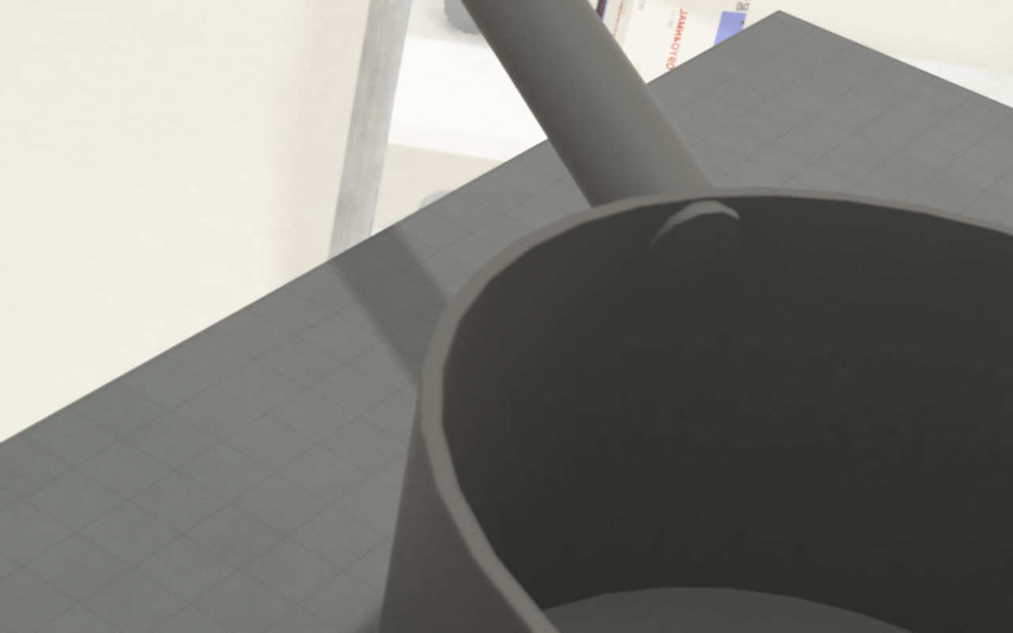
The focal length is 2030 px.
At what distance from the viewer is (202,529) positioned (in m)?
0.407

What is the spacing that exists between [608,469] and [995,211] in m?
0.250

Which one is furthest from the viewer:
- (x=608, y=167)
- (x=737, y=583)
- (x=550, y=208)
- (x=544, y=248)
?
(x=550, y=208)

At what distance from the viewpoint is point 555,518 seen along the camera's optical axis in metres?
0.385

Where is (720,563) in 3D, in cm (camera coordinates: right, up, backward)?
(4.4, -5.0, -41.2)

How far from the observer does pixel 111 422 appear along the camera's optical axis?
0.431 m

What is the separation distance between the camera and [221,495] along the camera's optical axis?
417 millimetres

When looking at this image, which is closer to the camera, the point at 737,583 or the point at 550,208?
the point at 737,583

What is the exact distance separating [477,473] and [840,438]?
83 millimetres

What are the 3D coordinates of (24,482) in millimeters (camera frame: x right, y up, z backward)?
(-97, -33, -409)

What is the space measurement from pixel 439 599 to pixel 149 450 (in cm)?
16.3

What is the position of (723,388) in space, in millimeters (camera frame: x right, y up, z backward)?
(42, -14, -388)

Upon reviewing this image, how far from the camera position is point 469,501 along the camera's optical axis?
0.356 metres

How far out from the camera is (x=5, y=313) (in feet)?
6.749

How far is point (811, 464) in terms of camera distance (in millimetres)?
401

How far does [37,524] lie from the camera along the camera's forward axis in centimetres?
39.9

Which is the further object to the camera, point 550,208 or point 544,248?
point 550,208

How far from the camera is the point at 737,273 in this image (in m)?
0.374

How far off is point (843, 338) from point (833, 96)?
0.271m

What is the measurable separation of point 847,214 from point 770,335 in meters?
0.028

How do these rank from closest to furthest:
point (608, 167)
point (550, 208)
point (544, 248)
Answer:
point (544, 248) → point (608, 167) → point (550, 208)

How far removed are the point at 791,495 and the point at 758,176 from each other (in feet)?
0.649

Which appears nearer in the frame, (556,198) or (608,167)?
(608,167)
